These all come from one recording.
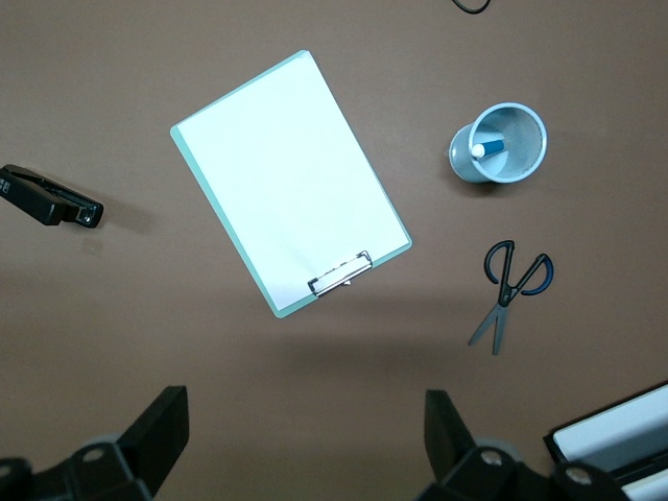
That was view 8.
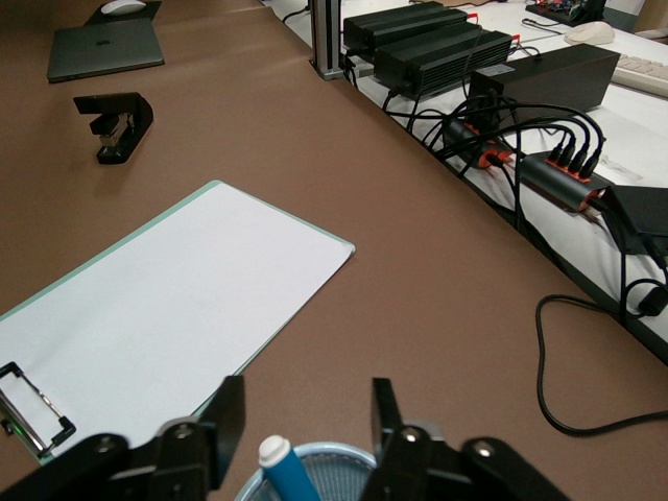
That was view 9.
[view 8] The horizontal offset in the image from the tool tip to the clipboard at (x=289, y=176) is 5.1 cm to the left.
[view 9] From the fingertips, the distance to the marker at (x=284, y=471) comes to 3.0 cm.
